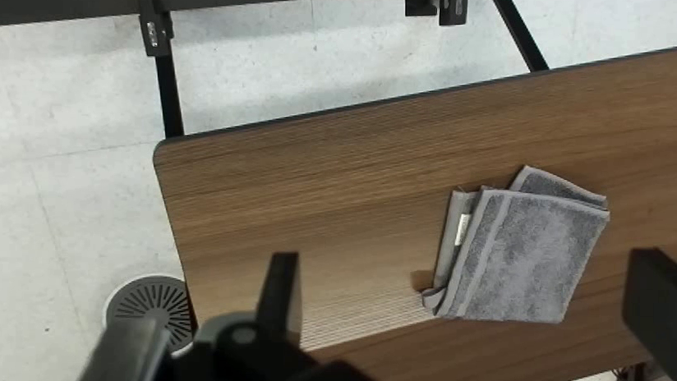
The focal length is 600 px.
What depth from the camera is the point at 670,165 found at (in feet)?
2.440

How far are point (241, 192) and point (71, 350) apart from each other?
1.013 m

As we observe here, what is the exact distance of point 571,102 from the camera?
0.676m

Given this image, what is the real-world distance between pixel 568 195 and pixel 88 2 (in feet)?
1.833

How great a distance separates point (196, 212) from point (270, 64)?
729mm

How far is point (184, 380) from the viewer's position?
110mm

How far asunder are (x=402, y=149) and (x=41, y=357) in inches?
45.15

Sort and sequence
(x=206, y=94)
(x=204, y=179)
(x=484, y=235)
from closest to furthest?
1. (x=204, y=179)
2. (x=484, y=235)
3. (x=206, y=94)

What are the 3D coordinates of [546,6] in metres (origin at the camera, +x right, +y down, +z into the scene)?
(0.464, -0.411, 1.334)

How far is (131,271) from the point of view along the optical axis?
1372 millimetres

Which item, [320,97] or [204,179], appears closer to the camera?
[204,179]

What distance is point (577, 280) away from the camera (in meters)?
0.788

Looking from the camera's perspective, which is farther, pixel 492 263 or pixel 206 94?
pixel 206 94

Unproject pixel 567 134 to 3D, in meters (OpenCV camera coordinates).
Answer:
(0.267, -0.066, 0.693)

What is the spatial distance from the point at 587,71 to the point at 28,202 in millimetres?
1102

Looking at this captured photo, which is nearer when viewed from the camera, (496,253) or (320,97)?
(496,253)

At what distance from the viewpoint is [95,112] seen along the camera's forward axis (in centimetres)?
122.6

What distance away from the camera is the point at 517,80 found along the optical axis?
654mm

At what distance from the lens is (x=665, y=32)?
1.409m

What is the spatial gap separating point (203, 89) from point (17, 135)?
36.6cm

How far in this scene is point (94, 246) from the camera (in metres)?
1.331

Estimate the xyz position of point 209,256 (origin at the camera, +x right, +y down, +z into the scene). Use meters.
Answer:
(-0.137, 0.071, 0.652)

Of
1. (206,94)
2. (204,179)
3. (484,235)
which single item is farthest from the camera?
(206,94)
